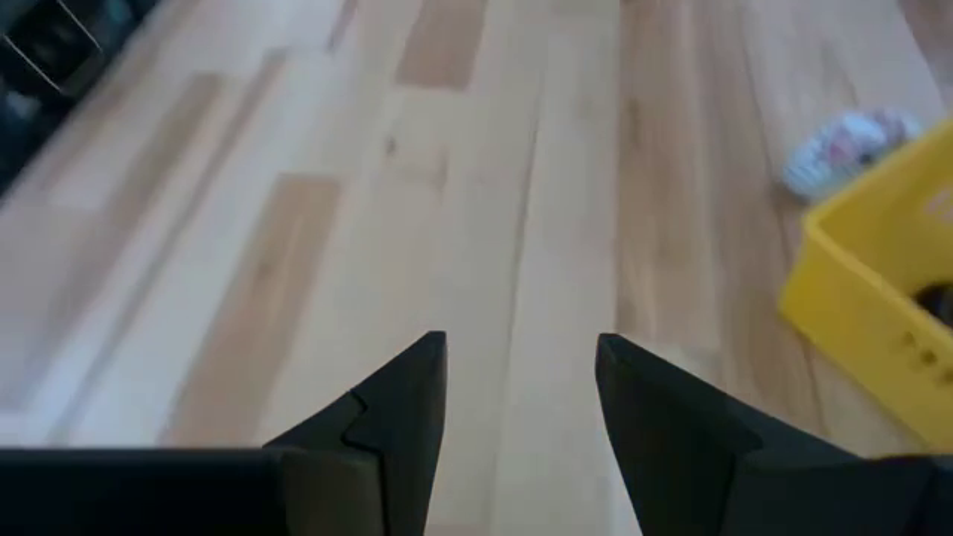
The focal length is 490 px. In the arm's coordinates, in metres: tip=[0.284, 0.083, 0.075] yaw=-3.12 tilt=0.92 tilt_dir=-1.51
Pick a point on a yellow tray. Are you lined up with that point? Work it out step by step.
Yellow tray: at (879, 233)
Spot straight below the gripper: (515, 444)
Gap right in the picture ≈ 0.168 m
Gap up in the picture ≈ 0.089 m
Picture right, in the arm's axes = (cos(yaw), sin(yaw)) = (cos(-3.12), sin(-3.12)) = (-1.000, -0.022)
Picture up, in the arm's axes = (-sin(yaw), cos(yaw)) = (0.022, -1.000)
Move = gap right × picture right + gap up × picture up = 0.168 × (-1.000, -0.022) + 0.089 × (0.022, -1.000) = (-0.166, -0.093) m
Goal = tip + move = (0.284, 0.083) + (-0.166, -0.093) = (0.118, -0.010) m
Length of the move = √((-0.166)² + (-0.093)²) = 0.190 m
Lined up (within 0.02 m)? 0.190 ≥ 0.02, so no
